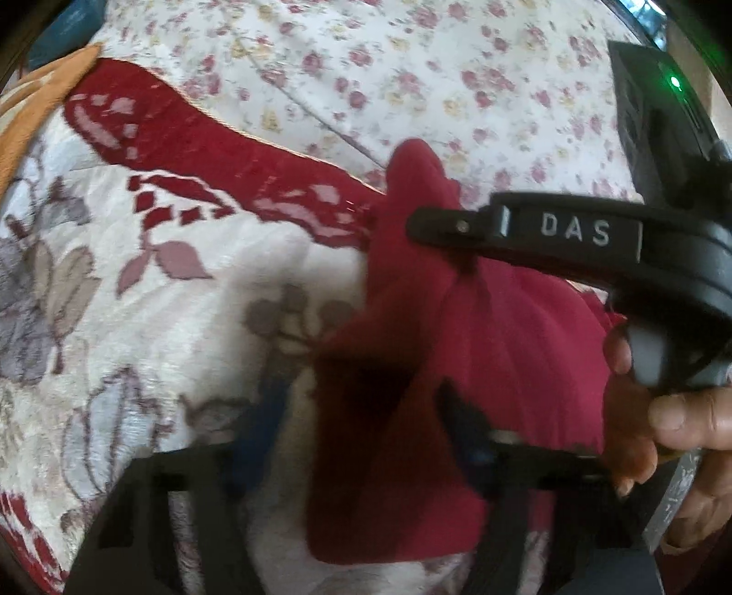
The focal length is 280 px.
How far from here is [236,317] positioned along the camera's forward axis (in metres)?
0.14

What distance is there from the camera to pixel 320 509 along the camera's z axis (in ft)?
0.35

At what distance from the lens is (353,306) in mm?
184

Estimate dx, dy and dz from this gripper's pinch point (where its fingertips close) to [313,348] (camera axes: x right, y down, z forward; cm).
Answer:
(-2.7, -1.1, 2.5)

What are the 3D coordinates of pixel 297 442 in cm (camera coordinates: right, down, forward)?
(-3.1, 6.6, 12.3)

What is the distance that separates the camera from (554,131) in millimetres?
255

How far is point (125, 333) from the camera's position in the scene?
12.4cm

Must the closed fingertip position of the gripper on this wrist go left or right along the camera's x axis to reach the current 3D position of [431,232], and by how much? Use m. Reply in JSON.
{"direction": "right", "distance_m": 0.035}

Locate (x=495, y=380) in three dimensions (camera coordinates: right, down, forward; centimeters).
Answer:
(7.9, 4.4, 14.9)

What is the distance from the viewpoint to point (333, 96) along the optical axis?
0.24 m

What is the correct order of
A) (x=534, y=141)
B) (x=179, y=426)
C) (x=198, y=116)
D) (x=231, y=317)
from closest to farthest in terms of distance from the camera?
(x=179, y=426) < (x=231, y=317) < (x=198, y=116) < (x=534, y=141)

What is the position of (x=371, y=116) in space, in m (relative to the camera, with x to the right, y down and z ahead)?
(0.011, -0.208, 0.257)

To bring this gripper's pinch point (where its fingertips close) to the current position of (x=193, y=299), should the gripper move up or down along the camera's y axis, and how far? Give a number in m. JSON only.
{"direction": "up", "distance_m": 0.040}

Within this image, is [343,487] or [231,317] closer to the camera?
[343,487]

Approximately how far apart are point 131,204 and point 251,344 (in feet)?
0.61

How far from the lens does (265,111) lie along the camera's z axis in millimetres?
248

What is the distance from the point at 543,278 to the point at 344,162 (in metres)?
0.25

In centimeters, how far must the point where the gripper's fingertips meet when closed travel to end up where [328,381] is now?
2.3

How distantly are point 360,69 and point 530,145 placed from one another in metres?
0.23

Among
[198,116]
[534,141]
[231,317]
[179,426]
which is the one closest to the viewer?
[179,426]

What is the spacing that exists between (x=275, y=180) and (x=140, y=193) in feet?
0.44

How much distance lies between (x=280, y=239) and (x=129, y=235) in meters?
0.13

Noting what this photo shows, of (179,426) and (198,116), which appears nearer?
(179,426)

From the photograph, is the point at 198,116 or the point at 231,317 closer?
the point at 231,317

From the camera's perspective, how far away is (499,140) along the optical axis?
267 millimetres

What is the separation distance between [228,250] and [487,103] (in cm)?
32.5

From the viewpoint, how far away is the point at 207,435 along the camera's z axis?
10.3cm
